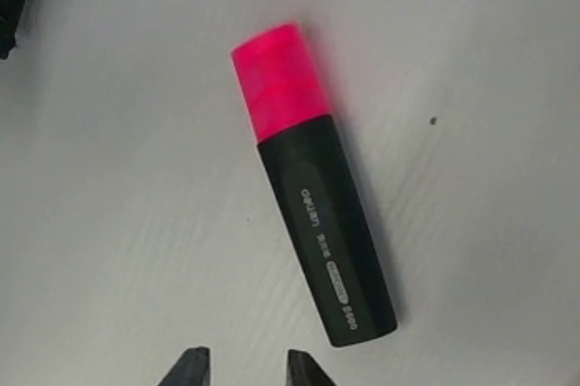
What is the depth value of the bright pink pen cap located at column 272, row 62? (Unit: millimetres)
The bright pink pen cap located at column 272, row 62 lies at roughly 208 millimetres from the camera.
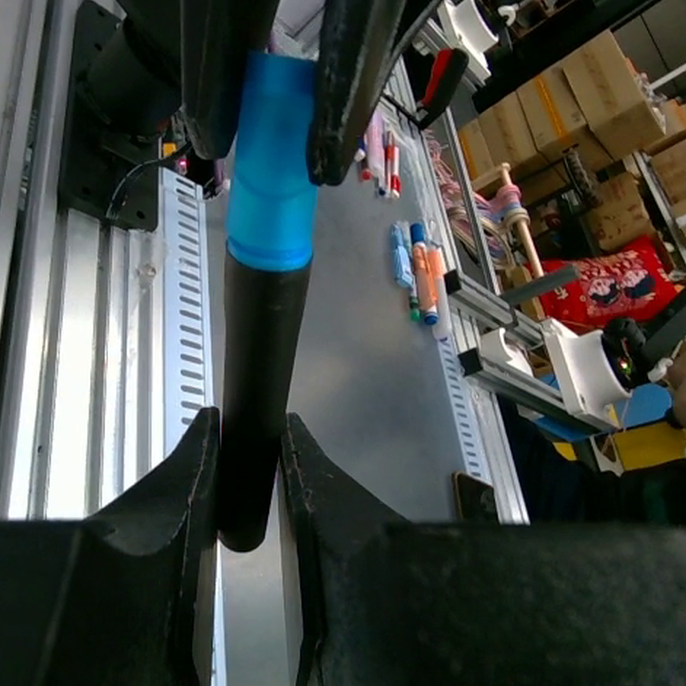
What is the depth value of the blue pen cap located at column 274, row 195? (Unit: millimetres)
The blue pen cap located at column 274, row 195 lies at roughly 91 millimetres from the camera.
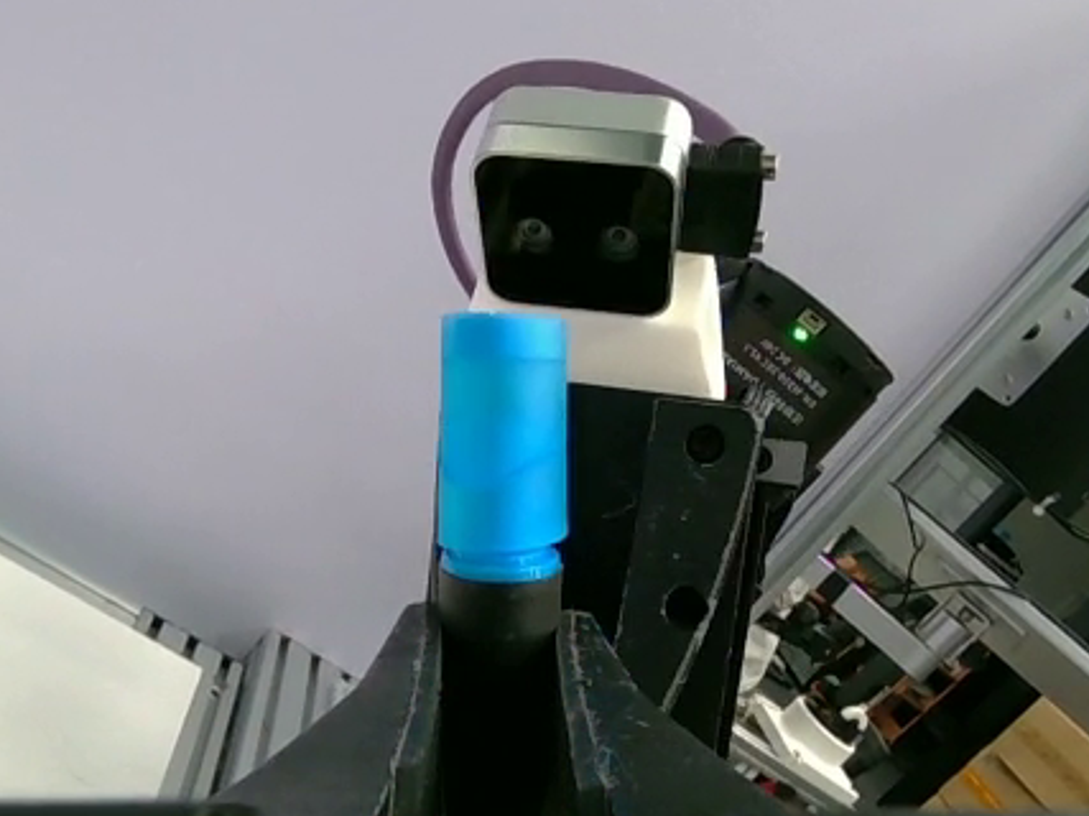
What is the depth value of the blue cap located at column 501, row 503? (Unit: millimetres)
The blue cap located at column 501, row 503 lies at roughly 128 millimetres from the camera.
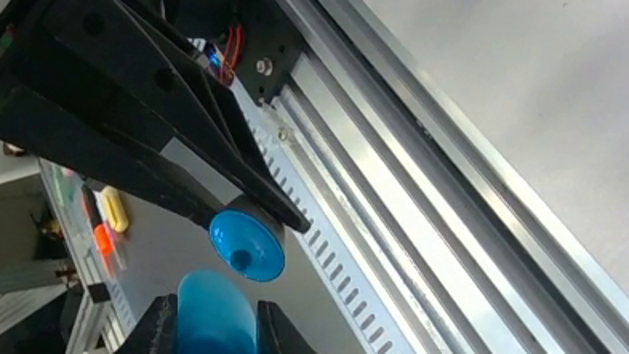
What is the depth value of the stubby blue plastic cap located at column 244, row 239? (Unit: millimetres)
The stubby blue plastic cap located at column 244, row 239 lies at roughly 195 millimetres from the camera.
